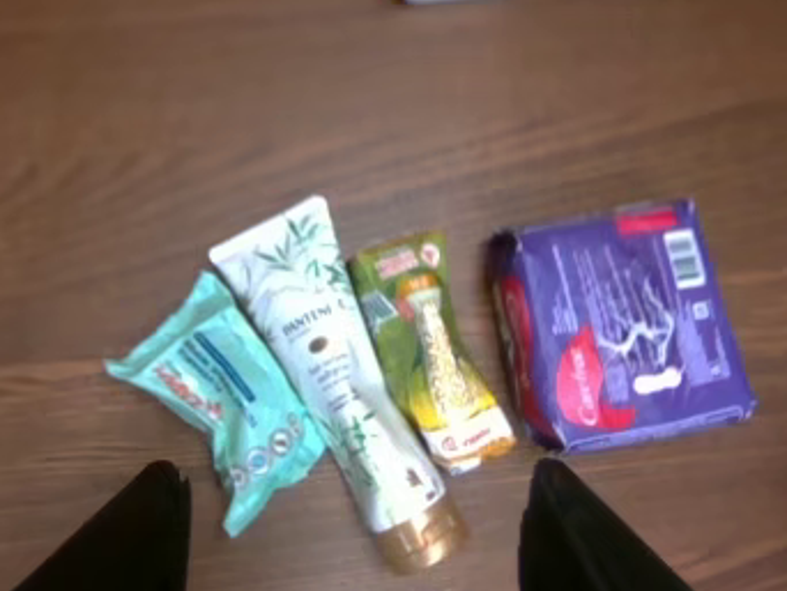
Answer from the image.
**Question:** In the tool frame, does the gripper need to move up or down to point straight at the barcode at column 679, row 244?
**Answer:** down

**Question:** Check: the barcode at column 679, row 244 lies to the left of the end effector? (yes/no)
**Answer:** no

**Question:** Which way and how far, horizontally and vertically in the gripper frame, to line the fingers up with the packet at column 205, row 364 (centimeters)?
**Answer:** left: 7.6 centimeters, down: 17.4 centimeters

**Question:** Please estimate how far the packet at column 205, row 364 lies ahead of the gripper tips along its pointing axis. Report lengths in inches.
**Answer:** 10.6 inches

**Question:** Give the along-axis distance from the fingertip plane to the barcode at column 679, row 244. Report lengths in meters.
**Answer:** 0.316 meters

